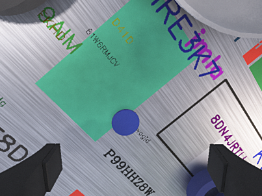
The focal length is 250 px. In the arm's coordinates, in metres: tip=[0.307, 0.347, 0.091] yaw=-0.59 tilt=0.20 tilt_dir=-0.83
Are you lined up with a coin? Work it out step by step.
Coin: at (125, 122)
Going straight down, the gripper lands at: (117, 111)
Gap right in the image ≈ 0.007 m
Gap up in the image ≈ -0.010 m
Image right, in the arm's axes = (cos(yaw), sin(yaw)) = (cos(-0.59), sin(-0.59)) = (0.831, -0.556)
Image up, in the arm's axes = (-sin(yaw), cos(yaw)) = (0.556, 0.831)
Move = gap right * image right + gap up * image up = 0.007 * (0.831, -0.556) + (-0.010) * (0.556, 0.831) = (0.000, -0.012) m
Target = tip + move = (0.307, 0.347) + (0.000, -0.012) = (0.307, 0.335) m
Length of the move = sqrt(0.000^2 + (-0.012)^2) = 0.012 m
Lined up (within 0.02 m)? 0.012 < 0.02, so yes
